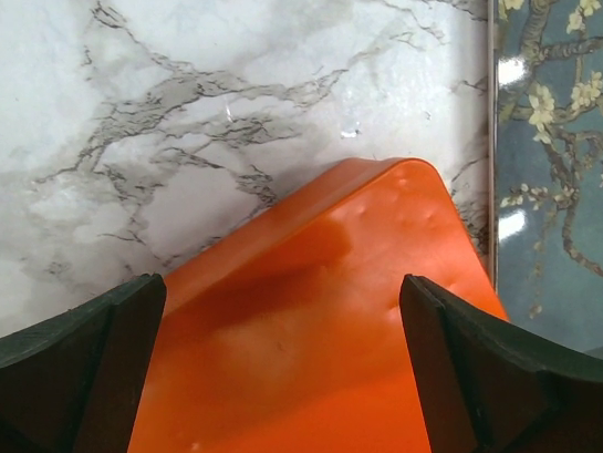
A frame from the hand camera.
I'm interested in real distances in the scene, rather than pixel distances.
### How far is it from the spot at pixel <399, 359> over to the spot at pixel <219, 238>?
It's about 105 millimeters.

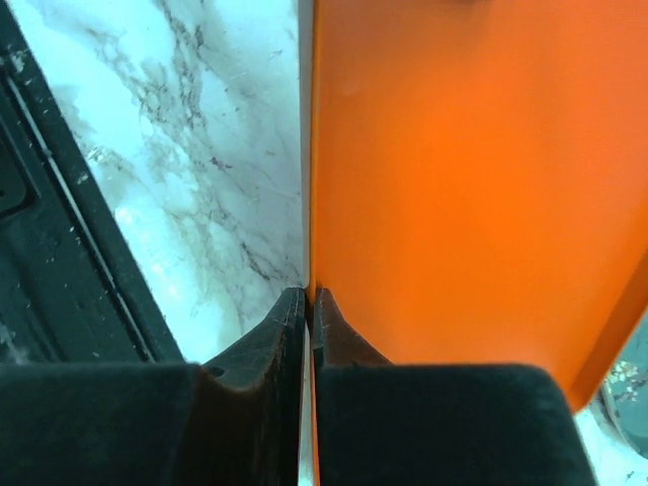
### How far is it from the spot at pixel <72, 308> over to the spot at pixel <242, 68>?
It's about 192 millimeters.

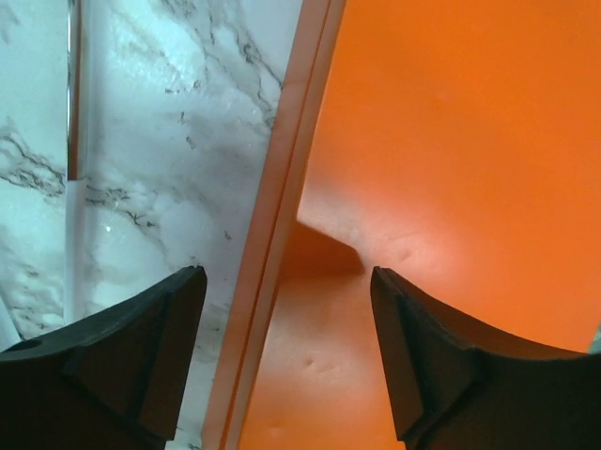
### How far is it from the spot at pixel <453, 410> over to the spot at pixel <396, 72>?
It's about 115 millimeters.

